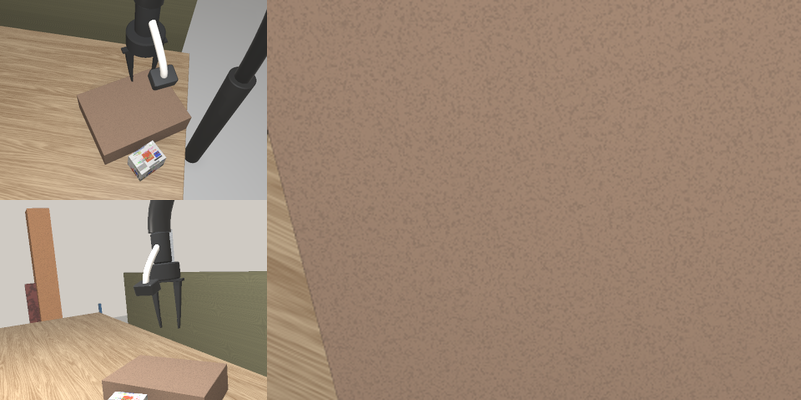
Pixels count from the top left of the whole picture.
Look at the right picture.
which farther the spot at (368, 324) or the spot at (699, 86) = The spot at (368, 324)
farther one between the spot at (273, 187) and the box at (608, 182) = The spot at (273, 187)
farther one between the spot at (349, 108) and the spot at (351, 377) = The spot at (351, 377)
the spot at (304, 106) depth = 20.7 centimetres
